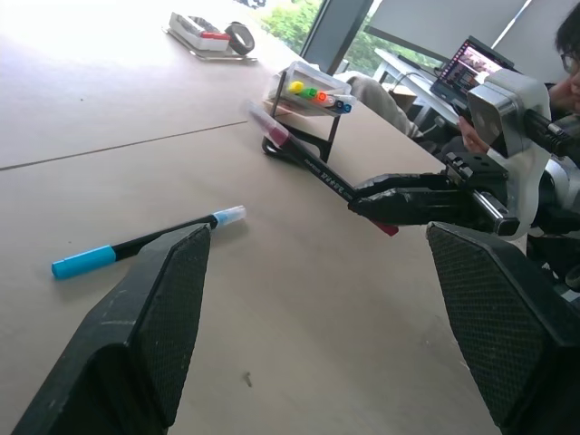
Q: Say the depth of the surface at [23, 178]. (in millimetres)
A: The depth is 237 millimetres.
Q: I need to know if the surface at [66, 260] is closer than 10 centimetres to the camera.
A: no
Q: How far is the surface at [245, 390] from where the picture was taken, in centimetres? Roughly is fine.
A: Around 20 centimetres.
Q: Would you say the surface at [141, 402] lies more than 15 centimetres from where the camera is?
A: no
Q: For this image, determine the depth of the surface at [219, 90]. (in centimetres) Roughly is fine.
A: Looks like 46 centimetres.
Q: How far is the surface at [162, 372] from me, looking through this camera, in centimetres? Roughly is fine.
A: About 7 centimetres.
